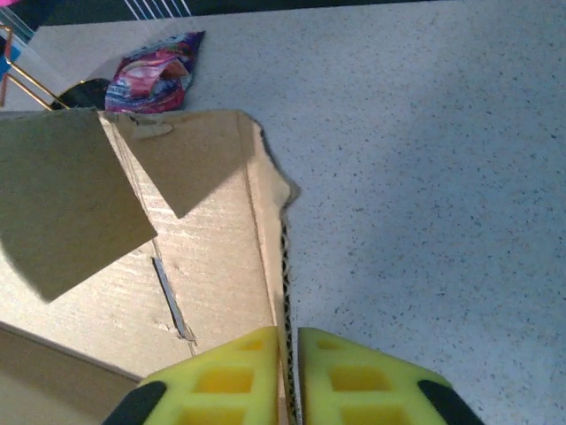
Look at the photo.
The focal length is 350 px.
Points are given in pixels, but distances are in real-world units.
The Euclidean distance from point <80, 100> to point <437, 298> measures 0.535 metres.
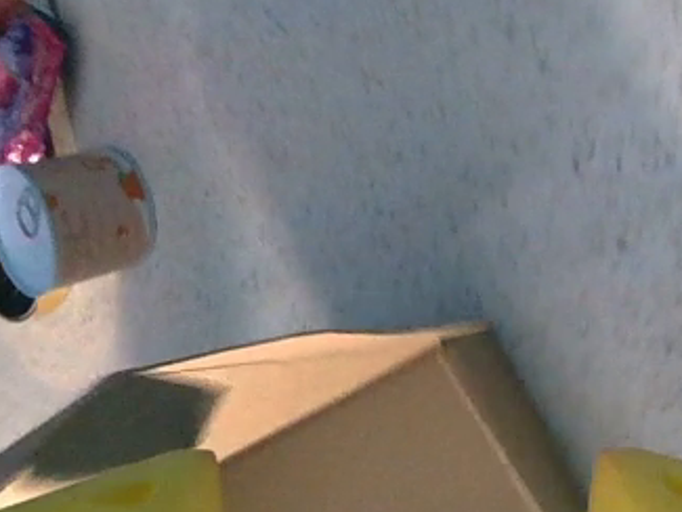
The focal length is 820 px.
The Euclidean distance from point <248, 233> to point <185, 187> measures 0.054 metres.
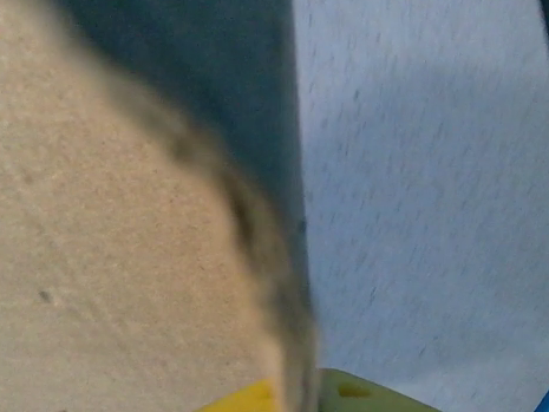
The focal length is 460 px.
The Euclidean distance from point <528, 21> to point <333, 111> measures 0.223 metres.
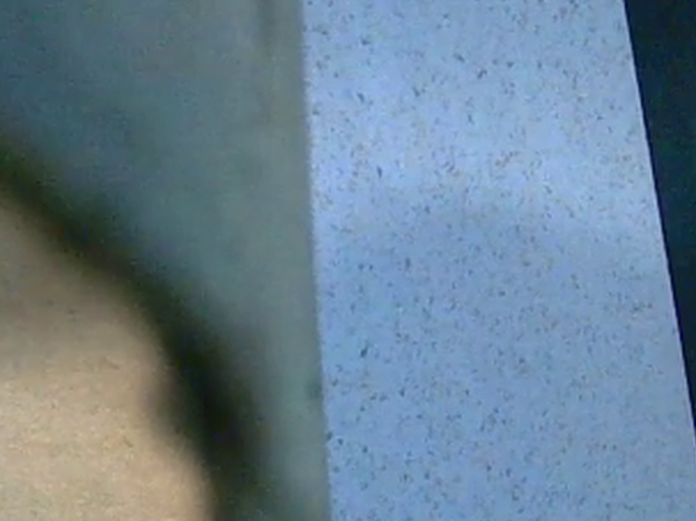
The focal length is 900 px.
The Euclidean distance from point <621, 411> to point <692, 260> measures 0.090 metres.
